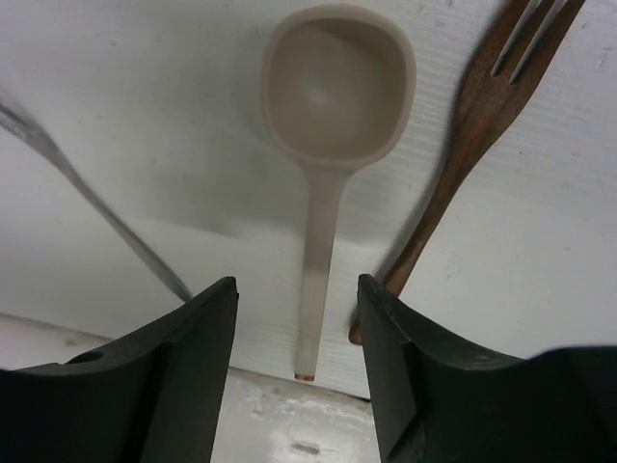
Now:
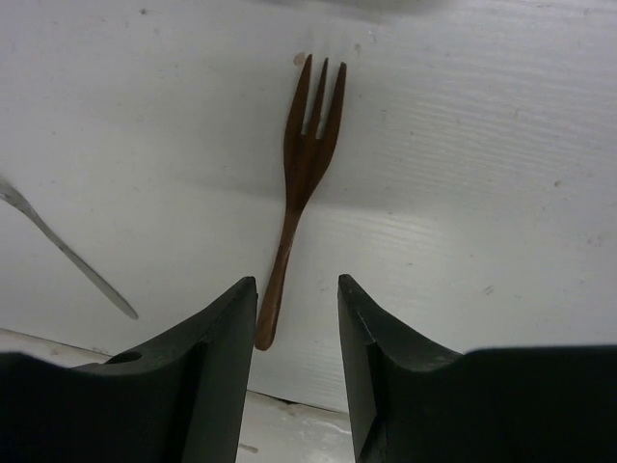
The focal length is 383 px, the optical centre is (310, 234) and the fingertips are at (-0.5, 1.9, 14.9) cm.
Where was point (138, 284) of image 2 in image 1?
[196, 259]
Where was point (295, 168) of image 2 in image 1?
[471, 119]
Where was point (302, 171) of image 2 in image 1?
[479, 124]
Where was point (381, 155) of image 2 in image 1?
[582, 109]
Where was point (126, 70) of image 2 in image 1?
out of view
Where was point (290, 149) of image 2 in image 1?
[472, 93]
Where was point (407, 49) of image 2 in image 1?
out of view
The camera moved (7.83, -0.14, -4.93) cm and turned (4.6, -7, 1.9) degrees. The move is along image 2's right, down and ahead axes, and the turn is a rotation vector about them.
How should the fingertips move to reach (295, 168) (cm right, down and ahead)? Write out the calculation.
In image 1: (471, 119)
Lens distortion: small
With the camera's turn undone = (471, 119) rotated by (-4.6, 7, -1.9) degrees = (521, 140)
Parallax in x = 521 − 295 = 226 px
Pixels from centre = 521 − 310 = 211 px
Depth = (focal length × move right − pixels from centre × move ahead) ÷ parallax = (383 × 7.83 − 211 × (-4.93)) ÷ 226 = (2998.89 − (-1040.23)) ÷ 226 = 4039.12 ÷ 226 = 17.9 cm
Right of the camera = (x − centre x) × depth ÷ focal length = (295 − 310) × 17.9 ÷ 383 = -0.7 cm
Down from the camera = (y − centre y) × depth ÷ focal length = (168 − 234) × 17.9 ÷ 383 = -3.1 cm
From the fingertips = (right, down, depth) − fingertips = (-0.7, -3.1, 17.9) − (-0.5, 1.9, 14.9) = (-0.2, -5.0, 3.0) cm
Between the fingers? no
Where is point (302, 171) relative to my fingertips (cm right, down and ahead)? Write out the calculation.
In image 1: (479, 124)
Lens distortion: small
With the camera's turn undone = (479, 124) rotated by (-4.6, 7, -1.9) degrees = (531, 144)
Parallax in x = 531 − 302 = 229 px
Pixels from centre = 531 − 310 = 221 px
Depth = (focal length × move right − pixels from centre × move ahead) ÷ parallax = (383 × 7.83 − 221 × (-4.93)) ÷ 229 = (2998.89 − (-1089.53)) ÷ 229 = 4088.42 ÷ 229 = 17.9 cm
Right of the camera = (x − centre x) × depth ÷ focal length = (302 − 310) × 17.9 ÷ 383 = -0.4 cm
Down from the camera = (y − centre y) × depth ÷ focal length = (171 − 234) × 17.9 ÷ 383 = -2.9 cm
From the fingertips = (right, down, depth) − fingertips = (-0.4, -2.9, 17.9) − (-0.5, 1.9, 14.9) = (0.1, -4.8, 3.0) cm
Between the fingers? no
